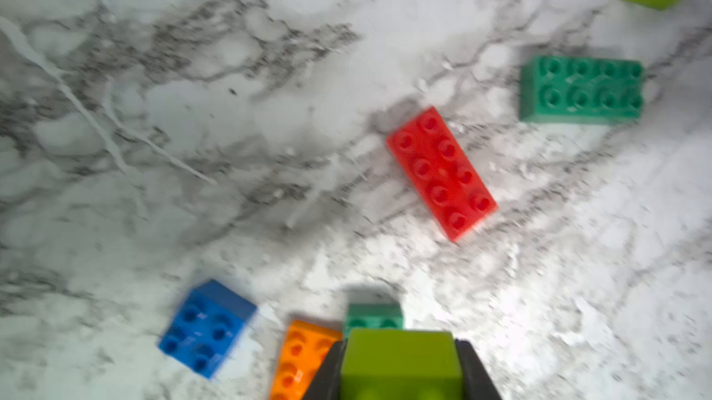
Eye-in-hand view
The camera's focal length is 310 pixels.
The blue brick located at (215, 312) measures 2.9cm across.
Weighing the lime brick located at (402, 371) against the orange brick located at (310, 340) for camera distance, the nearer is the lime brick.
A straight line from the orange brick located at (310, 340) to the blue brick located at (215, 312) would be 4.8cm long.
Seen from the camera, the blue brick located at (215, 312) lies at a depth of 14.9cm.
